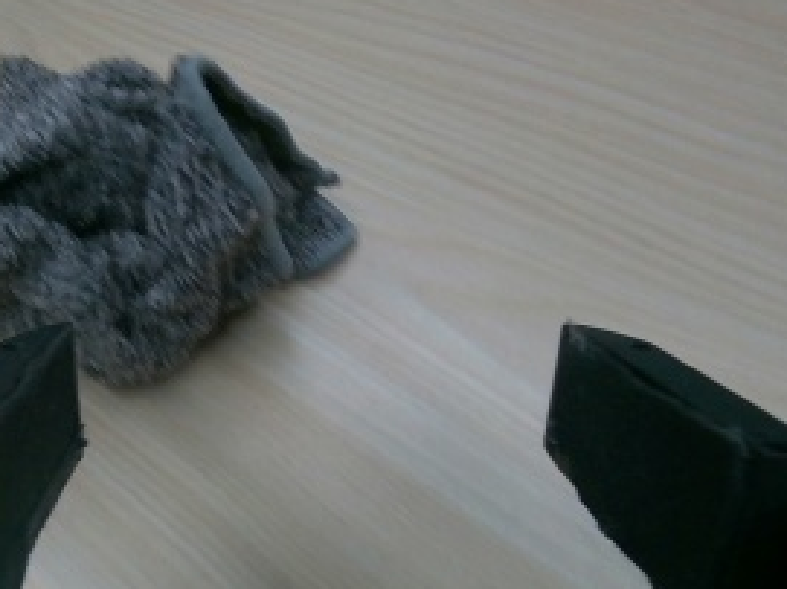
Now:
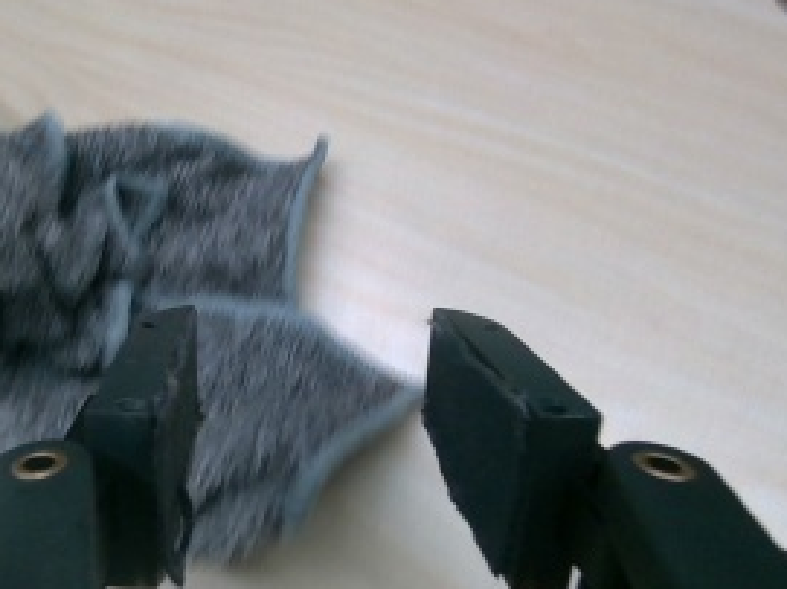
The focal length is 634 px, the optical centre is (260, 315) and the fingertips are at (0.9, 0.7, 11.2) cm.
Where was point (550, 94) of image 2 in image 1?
[540, 28]
